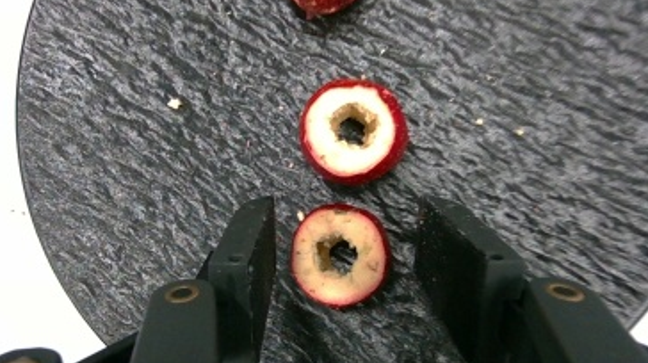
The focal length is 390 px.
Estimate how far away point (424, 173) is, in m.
0.119
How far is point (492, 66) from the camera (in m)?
0.115
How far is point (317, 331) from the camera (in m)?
0.120
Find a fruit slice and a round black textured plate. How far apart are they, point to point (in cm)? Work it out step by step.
Fruit slice: at (340, 226), depth ~ 10.7 cm
Round black textured plate: at (552, 63), depth ~ 11.0 cm
Offset in the image plane ~ 7.7 cm
Depth offset = 11.0 - 10.7 = 0.3 cm
Total distance = sqrt(offset in the image plane**2 + depth offset**2) = sqrt(7.7**2 + 0.3**2) = 7.7 cm
